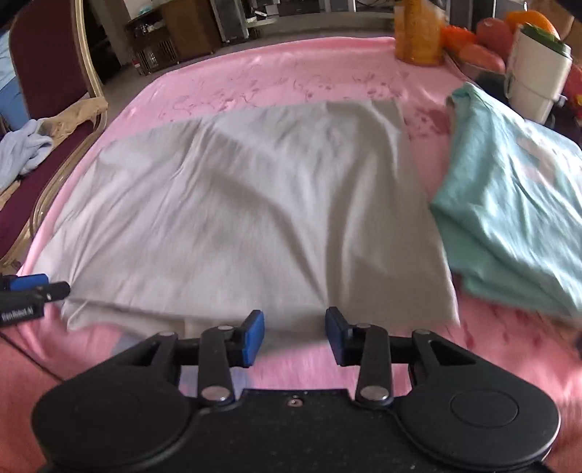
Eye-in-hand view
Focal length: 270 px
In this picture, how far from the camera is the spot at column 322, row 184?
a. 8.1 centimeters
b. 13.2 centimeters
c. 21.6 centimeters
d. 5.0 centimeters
c
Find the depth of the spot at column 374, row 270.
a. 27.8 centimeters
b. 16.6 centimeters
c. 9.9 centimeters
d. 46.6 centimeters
b
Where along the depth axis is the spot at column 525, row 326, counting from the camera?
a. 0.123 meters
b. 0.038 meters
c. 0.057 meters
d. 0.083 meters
a
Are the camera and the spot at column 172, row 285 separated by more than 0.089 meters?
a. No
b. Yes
b
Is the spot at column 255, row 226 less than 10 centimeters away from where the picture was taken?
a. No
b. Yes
a
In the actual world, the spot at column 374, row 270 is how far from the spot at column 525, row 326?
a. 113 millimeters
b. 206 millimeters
a
